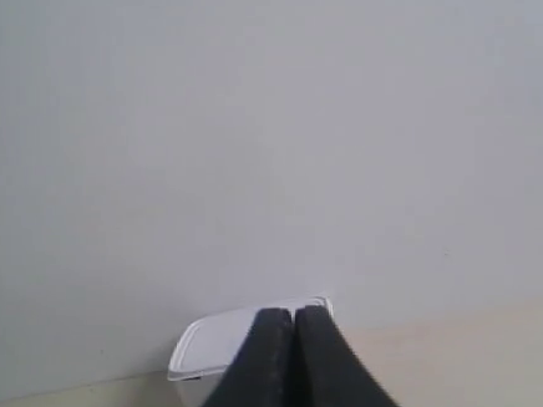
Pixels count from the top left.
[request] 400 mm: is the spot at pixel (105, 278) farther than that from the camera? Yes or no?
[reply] Yes
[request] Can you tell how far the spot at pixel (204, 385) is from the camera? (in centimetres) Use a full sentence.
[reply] Relative to the camera, the spot at pixel (204, 385) sits at a depth of 67.0 cm.
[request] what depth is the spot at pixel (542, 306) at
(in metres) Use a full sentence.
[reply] From the viewpoint of this photo, the spot at pixel (542, 306) is 0.732 m away.
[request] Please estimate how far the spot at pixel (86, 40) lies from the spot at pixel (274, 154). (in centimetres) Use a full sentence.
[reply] The spot at pixel (86, 40) and the spot at pixel (274, 154) sit about 24.6 cm from each other.
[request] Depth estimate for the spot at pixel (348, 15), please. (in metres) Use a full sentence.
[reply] The spot at pixel (348, 15) has a depth from the camera of 0.652 m.
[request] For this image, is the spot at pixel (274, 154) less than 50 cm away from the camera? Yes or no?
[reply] No
